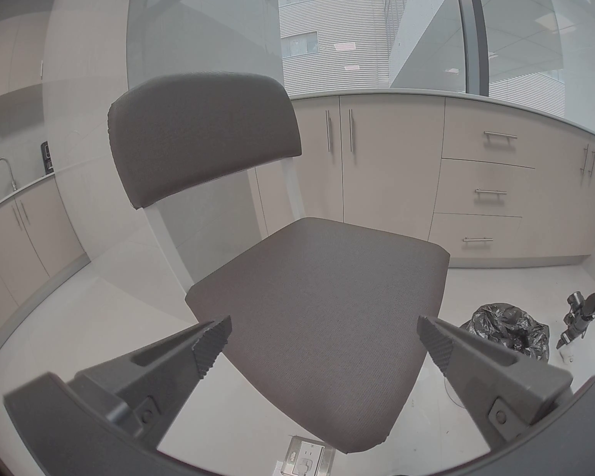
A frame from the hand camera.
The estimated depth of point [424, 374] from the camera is 0.488 m.
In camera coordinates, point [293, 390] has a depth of 0.179 m.
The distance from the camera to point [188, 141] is 0.280 m.
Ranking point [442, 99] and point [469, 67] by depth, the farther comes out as point [469, 67].
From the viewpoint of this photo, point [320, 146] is 0.699 m away.
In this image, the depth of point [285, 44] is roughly 1.032 m.
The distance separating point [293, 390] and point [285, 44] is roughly 1.730 m.
